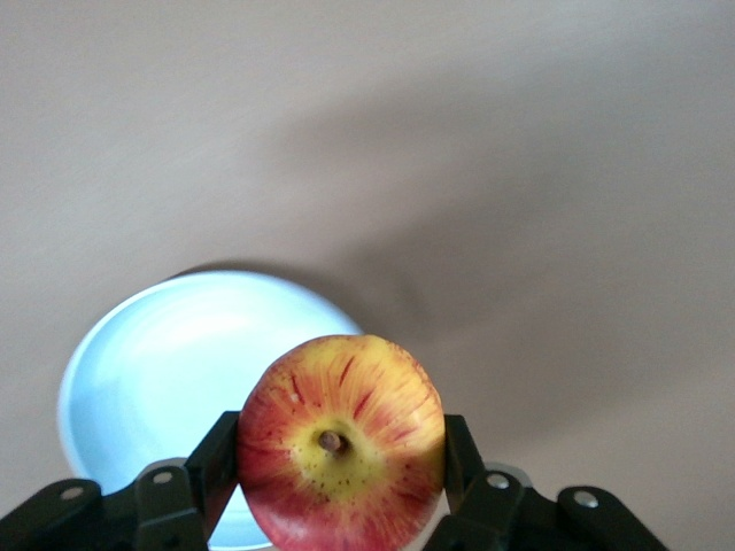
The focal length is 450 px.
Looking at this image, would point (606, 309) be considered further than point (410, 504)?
Yes

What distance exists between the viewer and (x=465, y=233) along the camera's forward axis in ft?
0.925

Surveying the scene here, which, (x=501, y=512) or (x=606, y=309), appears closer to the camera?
(x=501, y=512)

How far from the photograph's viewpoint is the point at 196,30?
23.7 centimetres

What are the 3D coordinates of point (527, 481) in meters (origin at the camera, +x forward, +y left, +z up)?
(0.107, -0.038, -0.048)

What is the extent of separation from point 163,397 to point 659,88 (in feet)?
1.203

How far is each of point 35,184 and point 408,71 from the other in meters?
0.221

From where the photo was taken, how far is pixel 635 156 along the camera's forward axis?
0.280m

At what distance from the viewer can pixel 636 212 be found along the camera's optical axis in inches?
11.41

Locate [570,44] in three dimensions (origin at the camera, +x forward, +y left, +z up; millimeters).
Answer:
(258, -116, 138)

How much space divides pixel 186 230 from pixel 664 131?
301 millimetres

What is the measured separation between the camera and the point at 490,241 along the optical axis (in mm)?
285

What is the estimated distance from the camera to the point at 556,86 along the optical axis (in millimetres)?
263

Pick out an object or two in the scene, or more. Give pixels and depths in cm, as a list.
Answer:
- apple [340,443]: 13.1 cm
- blue plate [160,366]: 28.0 cm

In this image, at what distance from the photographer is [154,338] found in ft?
0.894

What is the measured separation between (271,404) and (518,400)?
0.773ft

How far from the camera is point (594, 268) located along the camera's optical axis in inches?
11.71

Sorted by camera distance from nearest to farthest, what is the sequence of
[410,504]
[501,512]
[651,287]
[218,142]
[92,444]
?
[501,512]
[410,504]
[218,142]
[92,444]
[651,287]
